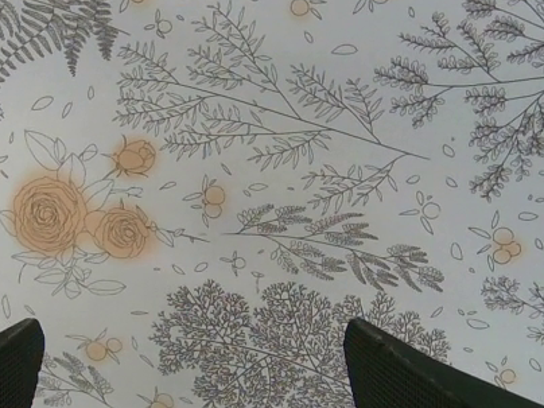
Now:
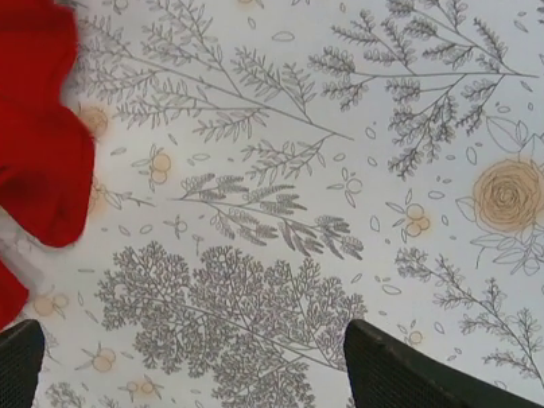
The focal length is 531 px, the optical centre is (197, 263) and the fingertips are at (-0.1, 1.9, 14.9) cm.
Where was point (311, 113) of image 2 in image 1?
[379, 132]
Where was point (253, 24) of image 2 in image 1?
[310, 39]
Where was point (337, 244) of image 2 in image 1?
[413, 275]
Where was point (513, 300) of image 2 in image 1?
out of view
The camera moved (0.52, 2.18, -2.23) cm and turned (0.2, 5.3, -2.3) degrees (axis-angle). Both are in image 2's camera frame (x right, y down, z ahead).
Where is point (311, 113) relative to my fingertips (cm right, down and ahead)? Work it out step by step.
Same point in image 1: (379, 132)
Lens distortion: small
With the camera's turn undone = (379, 132) rotated by (-0.2, -5.3, 2.3) degrees = (330, 144)
Disparity in y = 144 - 113 = 31 px
Pixels from centre = 144 - 263 = -119 px
Depth = (focal length * move down - pixels from centre * move ahead) / disparity = (531 * 2.18 - (-119) * (-2.23)) / 31 = (1157.58 - 265.37) / 31 = 892.21 / 31 = 28.8 cm
Right of the camera = (x - centre x) * depth / focal length = (311 - 197) * 28.8 / 531 = 6.2 cm
Down from the camera = (y - centre y) * depth / focal length = (113 - 263) * 28.8 / 531 = -8.1 cm
Offset = (right, down, depth) - fingertips = (6.2, -8.1, 28.8) - (-0.1, 1.9, 14.9) = (6.3, -10.0, 13.9) cm
Would closing now pinch that exact spot? no
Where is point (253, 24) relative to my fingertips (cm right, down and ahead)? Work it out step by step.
Same point in image 1: (310, 39)
Lens distortion: small
With the camera's turn undone = (310, 39) rotated by (-0.2, -5.3, 2.3) degrees = (268, 48)
Disparity in y = 48 - 24 = 24 px
Pixels from centre = 48 - 263 = -215 px
Depth = (focal length * move down - pixels from centre * move ahead) / disparity = (531 * 2.18 - (-215) * (-2.23)) / 24 = (1157.58 - 479.45) / 24 = 678.13 / 24 = 28.3 cm
Right of the camera ≈ 3.1 cm
Down from the camera ≈ -12.9 cm
Offset = (right, down, depth) - fingertips = (3.1, -12.9, 28.3) - (-0.1, 1.9, 14.9) = (3.2, -14.8, 13.4) cm
Would closing now pinch that exact spot? no
